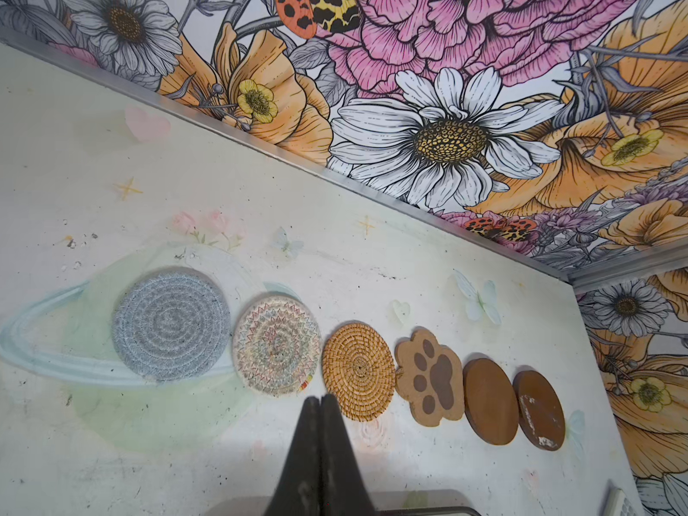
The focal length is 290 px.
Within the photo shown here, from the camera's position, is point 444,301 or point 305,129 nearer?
point 305,129

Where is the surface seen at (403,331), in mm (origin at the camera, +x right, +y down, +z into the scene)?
(84, 100, 439)

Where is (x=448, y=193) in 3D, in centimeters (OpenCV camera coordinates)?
(19.1, -11.3, 55.1)

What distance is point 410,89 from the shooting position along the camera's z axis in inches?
15.01

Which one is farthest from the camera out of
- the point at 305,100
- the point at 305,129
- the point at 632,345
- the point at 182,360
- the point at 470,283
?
the point at 632,345

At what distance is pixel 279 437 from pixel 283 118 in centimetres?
39.1

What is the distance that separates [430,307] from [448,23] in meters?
0.35

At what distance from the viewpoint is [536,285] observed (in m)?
0.67

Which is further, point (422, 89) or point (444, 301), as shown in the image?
point (444, 301)

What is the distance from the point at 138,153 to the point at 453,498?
55.6 cm

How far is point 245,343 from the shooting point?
31.2 cm

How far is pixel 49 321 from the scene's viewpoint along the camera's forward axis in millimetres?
241

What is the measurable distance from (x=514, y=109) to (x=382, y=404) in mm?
401

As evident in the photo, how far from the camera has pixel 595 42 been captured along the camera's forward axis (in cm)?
33.5

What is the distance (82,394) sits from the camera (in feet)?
0.78

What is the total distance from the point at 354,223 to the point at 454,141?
0.19m

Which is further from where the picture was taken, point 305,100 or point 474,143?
point 474,143

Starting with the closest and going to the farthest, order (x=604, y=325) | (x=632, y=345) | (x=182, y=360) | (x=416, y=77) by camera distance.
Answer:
1. (x=182, y=360)
2. (x=416, y=77)
3. (x=632, y=345)
4. (x=604, y=325)

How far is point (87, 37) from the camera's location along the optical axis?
334 mm

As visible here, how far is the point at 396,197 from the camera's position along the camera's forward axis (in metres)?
0.57

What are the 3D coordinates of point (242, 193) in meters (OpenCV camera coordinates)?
(-0.140, -0.083, 0.385)

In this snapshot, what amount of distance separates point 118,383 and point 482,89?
19.95 inches

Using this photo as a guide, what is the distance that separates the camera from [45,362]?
23.1cm
